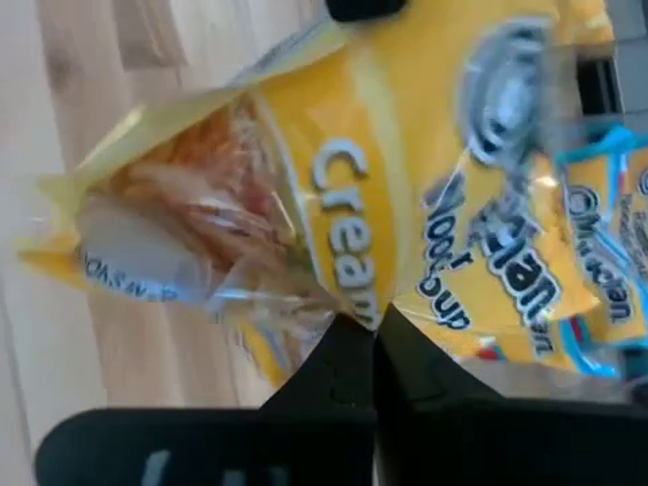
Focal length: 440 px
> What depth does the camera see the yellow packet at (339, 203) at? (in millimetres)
80 mm, roughly.
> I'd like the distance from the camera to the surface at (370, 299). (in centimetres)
It's 8.8 cm away.
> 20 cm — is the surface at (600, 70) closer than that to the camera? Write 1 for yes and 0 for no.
0
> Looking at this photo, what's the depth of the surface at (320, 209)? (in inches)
Around 3.2 in.
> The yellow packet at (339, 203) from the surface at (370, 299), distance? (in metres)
Somewhere around 0.021 m.
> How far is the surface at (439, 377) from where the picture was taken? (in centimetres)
The depth is 6.7 cm.
